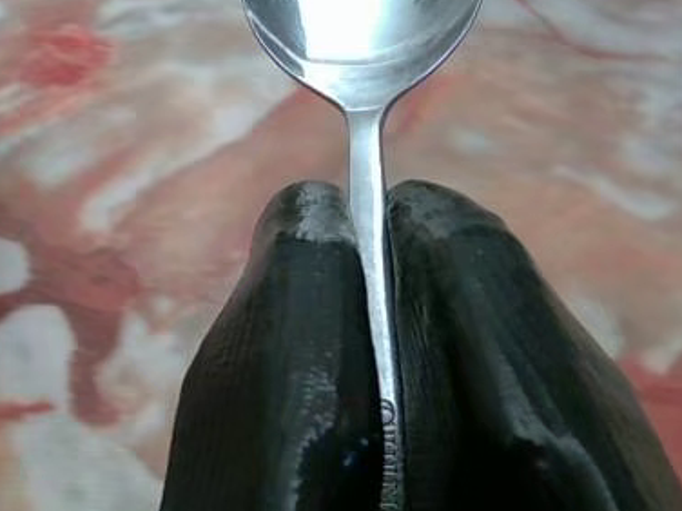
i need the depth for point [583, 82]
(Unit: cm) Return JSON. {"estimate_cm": 22.9}
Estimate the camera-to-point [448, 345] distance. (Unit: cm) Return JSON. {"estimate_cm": 6.7}
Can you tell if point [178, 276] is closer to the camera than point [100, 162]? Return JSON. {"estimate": true}
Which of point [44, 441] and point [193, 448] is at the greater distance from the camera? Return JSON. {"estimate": "point [44, 441]"}
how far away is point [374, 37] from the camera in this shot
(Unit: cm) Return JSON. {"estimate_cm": 12.0}
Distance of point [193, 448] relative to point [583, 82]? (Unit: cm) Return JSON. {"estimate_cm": 20.0}
